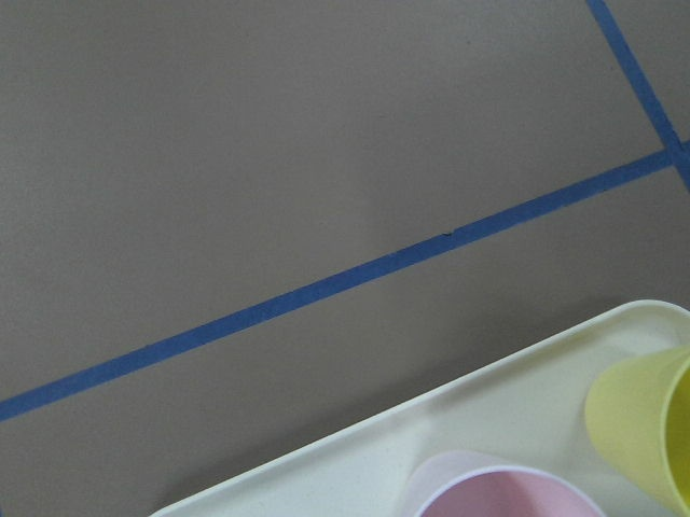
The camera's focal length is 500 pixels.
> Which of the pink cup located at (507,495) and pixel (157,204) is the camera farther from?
Pixel (157,204).
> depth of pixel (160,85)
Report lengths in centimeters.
28.7 centimeters.
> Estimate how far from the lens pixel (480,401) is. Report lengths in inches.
9.8 inches.
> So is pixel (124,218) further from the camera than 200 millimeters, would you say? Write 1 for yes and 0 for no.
1
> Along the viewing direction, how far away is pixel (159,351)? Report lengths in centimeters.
25.9 centimeters.
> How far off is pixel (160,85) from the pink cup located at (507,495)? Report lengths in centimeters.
28.3 centimeters.
